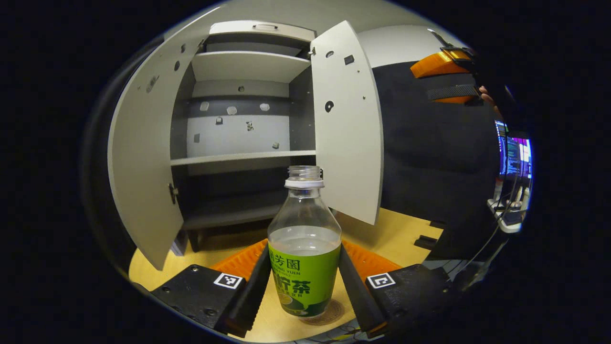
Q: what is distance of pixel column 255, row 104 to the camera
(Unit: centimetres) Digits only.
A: 60.5
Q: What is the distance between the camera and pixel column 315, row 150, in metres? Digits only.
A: 0.498
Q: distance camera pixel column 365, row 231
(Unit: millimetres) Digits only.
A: 498
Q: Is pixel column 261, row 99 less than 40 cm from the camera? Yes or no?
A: No.
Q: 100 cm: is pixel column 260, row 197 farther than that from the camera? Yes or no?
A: No.
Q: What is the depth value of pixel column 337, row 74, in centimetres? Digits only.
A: 34.5
